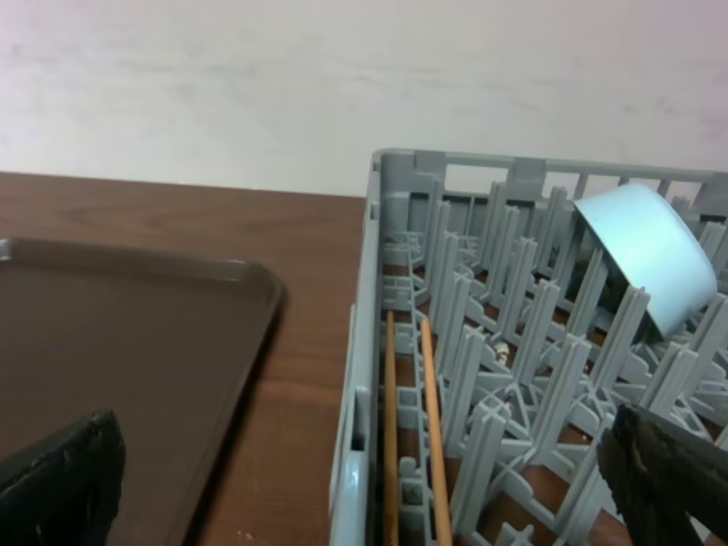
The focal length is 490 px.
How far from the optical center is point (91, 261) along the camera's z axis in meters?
0.440

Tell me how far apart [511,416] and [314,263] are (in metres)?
0.236

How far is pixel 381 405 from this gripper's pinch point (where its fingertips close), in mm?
217

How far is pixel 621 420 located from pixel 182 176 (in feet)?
1.981

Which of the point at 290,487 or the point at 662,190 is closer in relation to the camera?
the point at 290,487

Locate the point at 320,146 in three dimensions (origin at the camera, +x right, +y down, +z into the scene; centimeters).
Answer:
(-5.1, -15.0, 58.1)

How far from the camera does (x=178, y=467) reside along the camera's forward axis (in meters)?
0.272

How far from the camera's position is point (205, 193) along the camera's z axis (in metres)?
0.597

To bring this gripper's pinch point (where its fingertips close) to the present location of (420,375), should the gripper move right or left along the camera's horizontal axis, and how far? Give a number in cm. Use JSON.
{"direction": "right", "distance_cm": 4.0}

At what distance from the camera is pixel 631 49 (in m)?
0.516

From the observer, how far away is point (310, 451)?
0.288 meters

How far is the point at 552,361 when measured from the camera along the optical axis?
1.146 feet

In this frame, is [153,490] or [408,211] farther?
[408,211]

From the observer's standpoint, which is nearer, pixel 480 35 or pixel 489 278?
pixel 489 278

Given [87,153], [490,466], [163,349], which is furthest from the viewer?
[87,153]

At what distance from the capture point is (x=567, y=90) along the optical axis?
0.539m

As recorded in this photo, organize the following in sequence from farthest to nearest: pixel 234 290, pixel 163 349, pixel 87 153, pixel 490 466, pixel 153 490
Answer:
1. pixel 87 153
2. pixel 234 290
3. pixel 163 349
4. pixel 153 490
5. pixel 490 466

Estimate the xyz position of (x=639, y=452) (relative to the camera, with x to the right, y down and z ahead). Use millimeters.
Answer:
(47, 30, 84)

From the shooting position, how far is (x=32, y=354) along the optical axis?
340mm

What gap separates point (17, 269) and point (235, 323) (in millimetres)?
217

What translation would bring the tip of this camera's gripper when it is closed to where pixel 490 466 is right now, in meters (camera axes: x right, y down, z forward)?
(0.057, 0.050, 0.120)

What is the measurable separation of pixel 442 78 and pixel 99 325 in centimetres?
41.8

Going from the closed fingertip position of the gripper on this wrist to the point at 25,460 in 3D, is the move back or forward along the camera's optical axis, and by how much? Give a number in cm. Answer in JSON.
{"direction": "back", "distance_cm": 2.7}

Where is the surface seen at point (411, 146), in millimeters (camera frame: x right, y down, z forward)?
(56, -148, 577)

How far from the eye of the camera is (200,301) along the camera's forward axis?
0.406 metres

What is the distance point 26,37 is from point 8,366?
15.89 inches

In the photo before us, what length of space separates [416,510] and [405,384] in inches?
3.74
